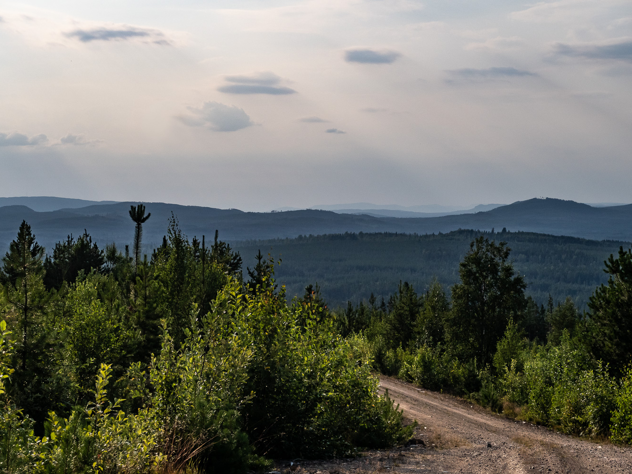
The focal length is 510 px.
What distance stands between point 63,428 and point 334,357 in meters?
6.53

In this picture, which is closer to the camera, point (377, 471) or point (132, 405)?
point (377, 471)

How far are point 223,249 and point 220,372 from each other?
2803 cm

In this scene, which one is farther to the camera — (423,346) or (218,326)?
(423,346)

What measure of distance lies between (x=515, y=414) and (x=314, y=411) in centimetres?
1684

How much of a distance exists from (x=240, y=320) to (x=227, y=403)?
2.24 meters

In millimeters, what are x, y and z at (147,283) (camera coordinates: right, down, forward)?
(-5790, 1591, 17297)

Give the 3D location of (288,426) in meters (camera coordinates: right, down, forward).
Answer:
(-0.60, 4.04, 10.76)

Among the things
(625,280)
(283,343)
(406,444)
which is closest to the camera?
(283,343)

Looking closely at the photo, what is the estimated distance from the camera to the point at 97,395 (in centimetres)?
664

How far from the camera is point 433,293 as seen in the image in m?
46.5

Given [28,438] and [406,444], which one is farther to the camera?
[406,444]

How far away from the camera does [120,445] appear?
6.51 meters

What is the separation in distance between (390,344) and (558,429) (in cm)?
2744

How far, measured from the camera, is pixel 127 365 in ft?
50.8

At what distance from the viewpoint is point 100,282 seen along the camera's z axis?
90.1ft

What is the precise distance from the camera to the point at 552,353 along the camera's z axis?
27713mm

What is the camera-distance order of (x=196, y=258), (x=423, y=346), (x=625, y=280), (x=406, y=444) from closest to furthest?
(x=406, y=444) → (x=625, y=280) → (x=196, y=258) → (x=423, y=346)

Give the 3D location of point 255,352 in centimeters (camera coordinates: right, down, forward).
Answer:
(-123, 234, 1024)

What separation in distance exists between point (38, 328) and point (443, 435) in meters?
12.7

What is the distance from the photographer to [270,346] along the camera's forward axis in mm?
11234

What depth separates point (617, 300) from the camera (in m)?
21.8

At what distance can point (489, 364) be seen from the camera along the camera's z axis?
3484 cm
